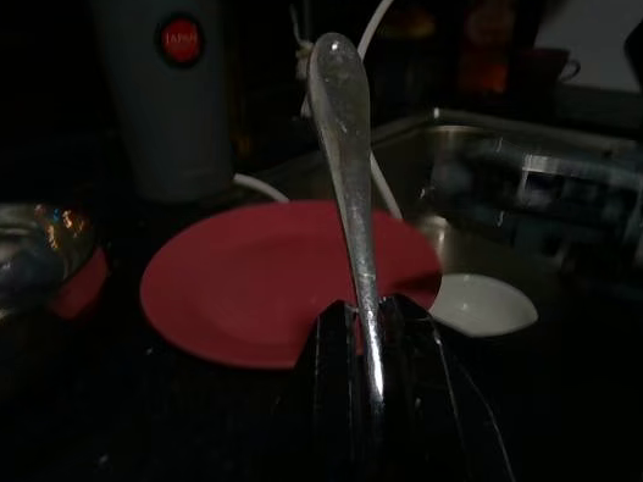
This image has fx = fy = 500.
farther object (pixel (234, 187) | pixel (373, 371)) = pixel (234, 187)
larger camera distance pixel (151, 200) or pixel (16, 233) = pixel (151, 200)
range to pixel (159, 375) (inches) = 12.1
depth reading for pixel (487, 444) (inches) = 2.6
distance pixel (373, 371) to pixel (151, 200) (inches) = 19.3
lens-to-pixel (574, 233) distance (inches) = 6.7
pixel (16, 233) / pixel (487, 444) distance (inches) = 14.3
